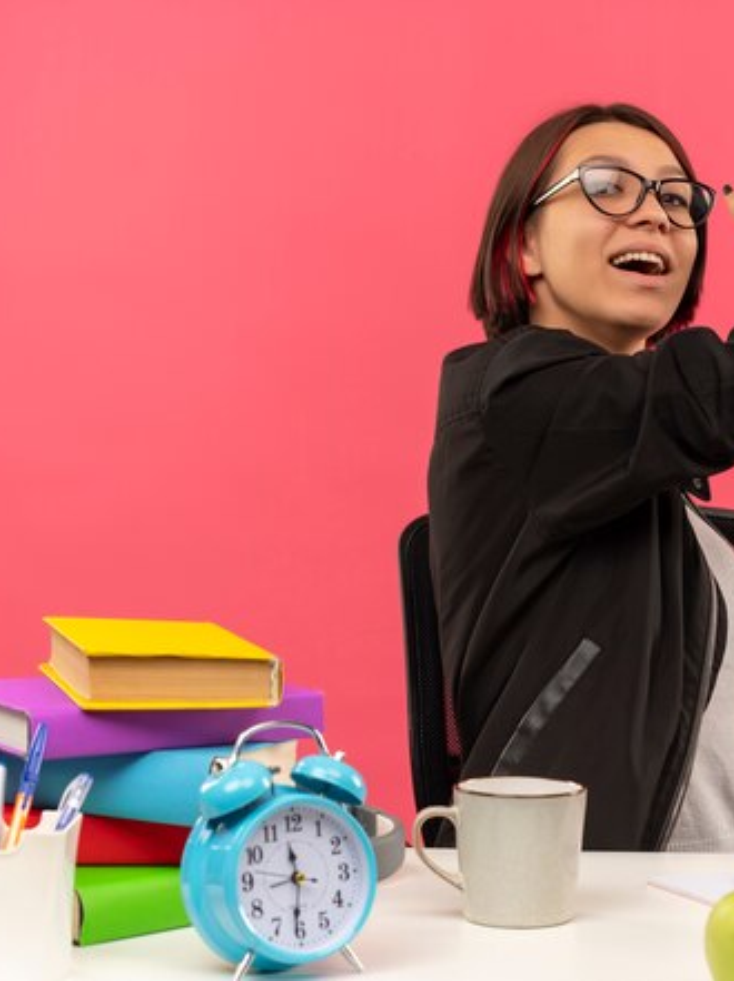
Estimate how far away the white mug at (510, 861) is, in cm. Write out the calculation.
Edges: (413, 847), (582, 847)
Real size parallel to the image plane ≈ 11.4 cm
Apparent size = 582 - 413 = 169 px
Focal length ≈ 1550 px
Distance from the camera = focal length × real size / apparent size = 1550 × 11.4 / 169 = 104.6 cm
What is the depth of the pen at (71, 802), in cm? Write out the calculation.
Edges: (82, 773), (61, 831)
Real size parallel to the image plane ≈ 3.7 cm
Apparent size = √((82 - 61)² + (831 - 773)²) = 62 px
Distance from the camera = focal length × real size / apparent size = 1550 × 3.7 / 62 = 92.5 cm
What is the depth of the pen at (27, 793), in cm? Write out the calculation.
Edges: (43, 723), (12, 847)
Real size parallel to the image plane ≈ 7.7 cm
Apparent size = √((43 - 12)² + (847 - 723)²) = 128 px
Distance from the camera = focal length × real size / apparent size = 1550 × 7.7 / 128 = 93.2 cm
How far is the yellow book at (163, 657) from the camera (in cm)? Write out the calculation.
Edges: (42, 665), (283, 672)
Real size parallel to the image plane ≈ 16.7 cm
Apparent size = √((283 - 42)² + (672 - 665)²) = 241 px
Distance from the camera = focal length × real size / apparent size = 1550 × 16.7 / 241 = 107.4 cm
